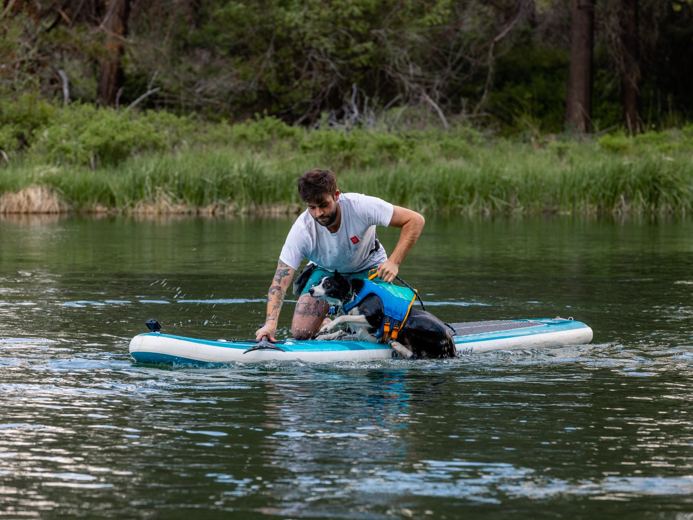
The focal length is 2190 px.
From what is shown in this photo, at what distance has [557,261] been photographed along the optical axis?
28.9 meters

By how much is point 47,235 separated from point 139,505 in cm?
2805

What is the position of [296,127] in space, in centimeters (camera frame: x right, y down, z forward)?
(-142, -374, 6163)

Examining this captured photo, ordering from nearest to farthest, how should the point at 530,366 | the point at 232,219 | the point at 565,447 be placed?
the point at 565,447 → the point at 530,366 → the point at 232,219

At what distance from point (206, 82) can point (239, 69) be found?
1.35 metres

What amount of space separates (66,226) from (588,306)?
69.0 ft

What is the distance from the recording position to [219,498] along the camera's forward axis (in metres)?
8.73

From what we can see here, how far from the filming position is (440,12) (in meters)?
72.1

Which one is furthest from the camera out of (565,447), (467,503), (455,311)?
(455,311)

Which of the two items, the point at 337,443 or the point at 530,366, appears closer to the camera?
the point at 337,443

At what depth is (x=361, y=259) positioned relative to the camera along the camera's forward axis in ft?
51.0

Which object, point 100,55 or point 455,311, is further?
point 100,55

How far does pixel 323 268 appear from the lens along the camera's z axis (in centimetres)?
1563

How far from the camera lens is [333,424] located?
11.2m

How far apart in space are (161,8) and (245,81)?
19.0ft

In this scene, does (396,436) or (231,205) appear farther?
(231,205)

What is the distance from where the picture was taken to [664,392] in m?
12.9

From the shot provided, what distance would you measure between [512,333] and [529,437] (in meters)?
5.62

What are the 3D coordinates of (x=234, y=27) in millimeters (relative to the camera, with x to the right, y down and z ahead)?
(-3780, -7860, 74194)

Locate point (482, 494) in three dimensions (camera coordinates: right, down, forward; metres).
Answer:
(0.55, 0.94, 8.81)

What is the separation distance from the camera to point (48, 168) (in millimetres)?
47949

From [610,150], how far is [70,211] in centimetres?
1304

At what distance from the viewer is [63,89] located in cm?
7277
